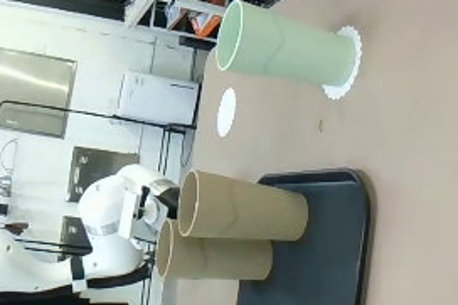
<question>Before I pick it up, is the tan cup seen at (218, 204) wider than 0.15 m? (yes/no)</question>
<answer>No</answer>
<question>Work out how far the tan cup seen at (218, 204) is from the camera's viewpoint.</question>
<answer>0.740 m</answer>
<question>Tell me the actual length of the tan cup seen at (218, 204).</question>
<answer>0.168 m</answer>
